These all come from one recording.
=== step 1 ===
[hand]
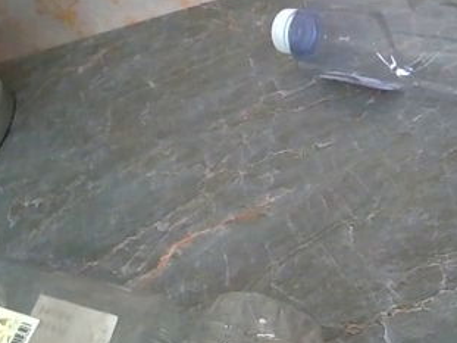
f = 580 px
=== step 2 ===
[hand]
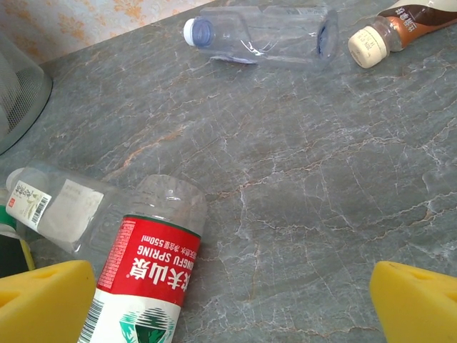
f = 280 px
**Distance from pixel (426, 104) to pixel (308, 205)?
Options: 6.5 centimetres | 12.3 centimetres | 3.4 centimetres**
12.3 centimetres

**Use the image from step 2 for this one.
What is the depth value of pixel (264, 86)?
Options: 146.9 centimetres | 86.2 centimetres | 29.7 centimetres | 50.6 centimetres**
29.7 centimetres

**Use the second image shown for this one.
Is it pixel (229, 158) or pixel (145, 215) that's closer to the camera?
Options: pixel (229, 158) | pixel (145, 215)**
pixel (145, 215)

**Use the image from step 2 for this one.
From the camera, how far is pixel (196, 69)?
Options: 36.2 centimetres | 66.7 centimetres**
36.2 centimetres

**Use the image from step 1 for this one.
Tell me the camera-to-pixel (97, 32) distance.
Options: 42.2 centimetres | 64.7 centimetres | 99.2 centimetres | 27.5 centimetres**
64.7 centimetres

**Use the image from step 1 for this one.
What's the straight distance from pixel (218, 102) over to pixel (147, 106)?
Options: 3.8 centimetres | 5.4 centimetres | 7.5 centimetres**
7.5 centimetres

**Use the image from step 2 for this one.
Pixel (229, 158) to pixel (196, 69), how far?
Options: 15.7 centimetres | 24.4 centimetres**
15.7 centimetres

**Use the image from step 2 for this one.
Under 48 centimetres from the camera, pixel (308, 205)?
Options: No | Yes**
Yes

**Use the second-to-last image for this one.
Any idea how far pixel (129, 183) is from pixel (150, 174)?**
1.8 centimetres

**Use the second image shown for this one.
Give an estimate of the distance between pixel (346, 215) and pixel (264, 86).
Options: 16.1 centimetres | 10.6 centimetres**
16.1 centimetres

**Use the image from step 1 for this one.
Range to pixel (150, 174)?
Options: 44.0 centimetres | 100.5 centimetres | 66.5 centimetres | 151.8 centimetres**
44.0 centimetres

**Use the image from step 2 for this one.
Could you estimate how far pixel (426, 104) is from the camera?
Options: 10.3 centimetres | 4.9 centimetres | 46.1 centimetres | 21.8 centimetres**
21.8 centimetres

